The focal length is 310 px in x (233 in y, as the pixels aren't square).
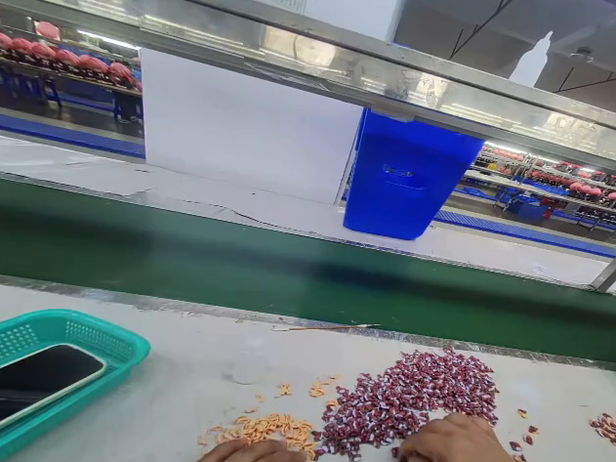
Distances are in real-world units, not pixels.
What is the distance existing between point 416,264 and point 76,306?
68.7cm

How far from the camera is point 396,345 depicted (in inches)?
18.82

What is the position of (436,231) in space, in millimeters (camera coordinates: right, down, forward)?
(516, -1, 1187)

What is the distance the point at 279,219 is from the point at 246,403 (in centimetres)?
67.1

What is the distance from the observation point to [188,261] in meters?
0.757

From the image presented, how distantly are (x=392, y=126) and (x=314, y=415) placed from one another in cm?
83.2

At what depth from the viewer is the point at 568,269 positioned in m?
0.961

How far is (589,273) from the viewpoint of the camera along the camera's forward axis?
95.5 centimetres

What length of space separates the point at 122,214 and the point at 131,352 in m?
0.595

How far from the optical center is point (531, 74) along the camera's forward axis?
1.126ft

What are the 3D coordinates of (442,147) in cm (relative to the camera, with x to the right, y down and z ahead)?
(37.2, -31.4, 82.6)

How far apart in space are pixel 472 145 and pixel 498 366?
739 millimetres

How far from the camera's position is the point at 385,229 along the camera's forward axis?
3.223 feet

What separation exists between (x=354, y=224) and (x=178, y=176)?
0.672 metres

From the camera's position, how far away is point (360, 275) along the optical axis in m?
0.721

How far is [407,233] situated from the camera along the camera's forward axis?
981 mm

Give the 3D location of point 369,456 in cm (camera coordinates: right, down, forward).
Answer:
(6.2, 32.3, 30.8)

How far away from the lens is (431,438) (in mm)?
265
